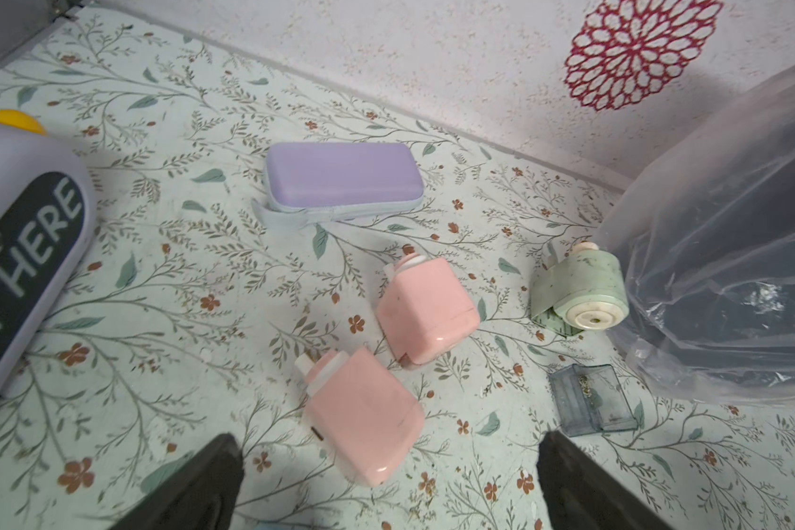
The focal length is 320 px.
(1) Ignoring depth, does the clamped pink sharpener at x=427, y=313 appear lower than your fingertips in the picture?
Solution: nope
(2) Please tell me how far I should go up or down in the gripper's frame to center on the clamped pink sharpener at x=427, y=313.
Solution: 1.8 inches down
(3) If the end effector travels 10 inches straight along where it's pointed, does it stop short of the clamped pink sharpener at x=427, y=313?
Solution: nope
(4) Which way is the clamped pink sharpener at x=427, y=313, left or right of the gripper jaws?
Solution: right
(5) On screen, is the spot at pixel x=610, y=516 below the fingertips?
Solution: yep
